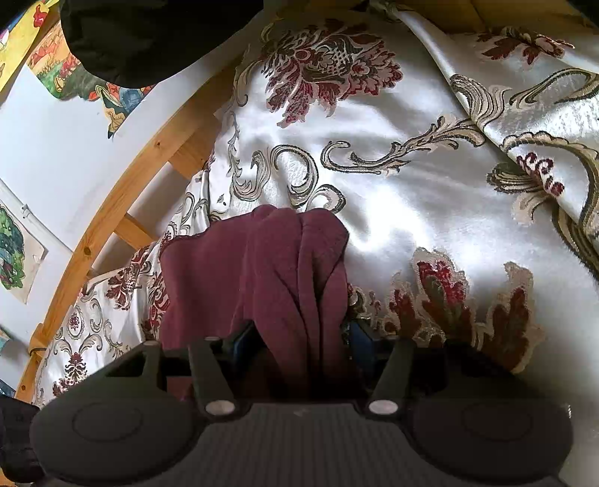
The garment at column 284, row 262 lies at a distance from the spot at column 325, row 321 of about 3.3 centimetres.
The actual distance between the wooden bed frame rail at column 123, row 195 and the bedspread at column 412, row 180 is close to 52.7 centimetres.
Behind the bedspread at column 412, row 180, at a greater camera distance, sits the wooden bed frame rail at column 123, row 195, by 31.0 centimetres.
